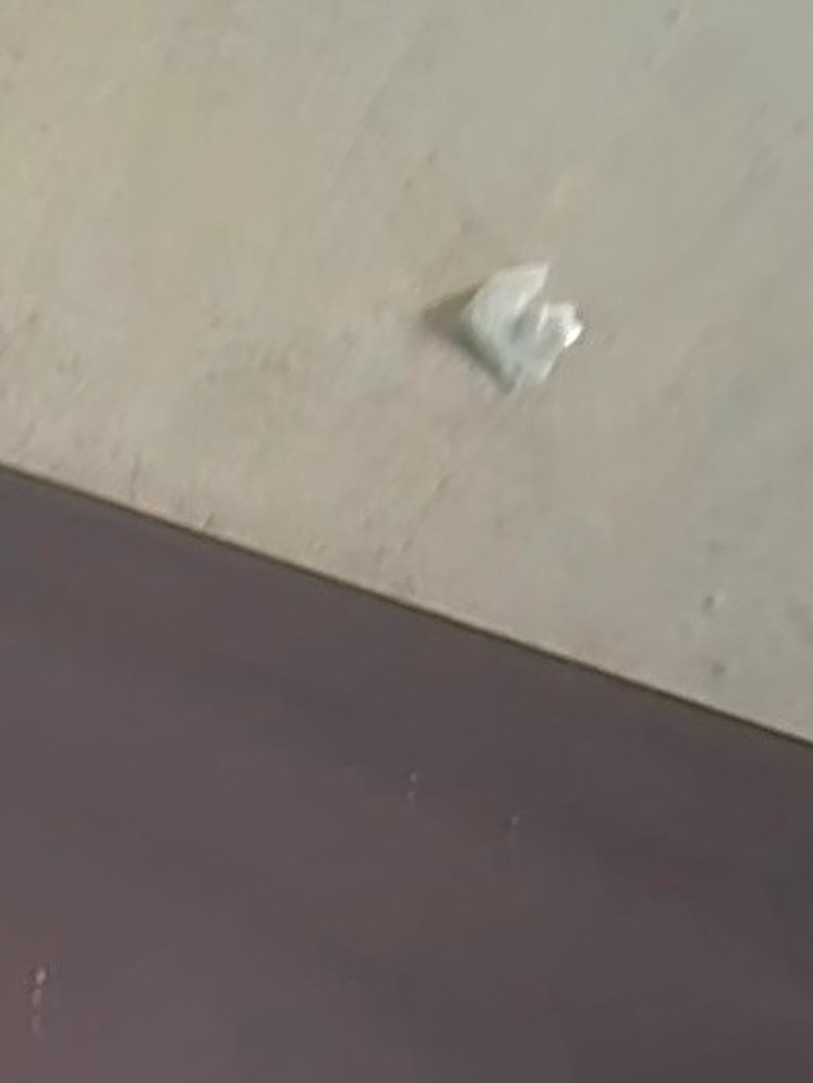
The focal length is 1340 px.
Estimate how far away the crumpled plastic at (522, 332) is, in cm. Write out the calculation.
Edge pixels: (479, 286), (548, 375)
Physical size ~ 11.5 cm
Size in the image = sqrt((548 - 479)**2 + (375 - 286)**2) = 113 px
Depth = focal length * physical size / size in the image = 1340 * 11.5 / 113 = 136.4 cm
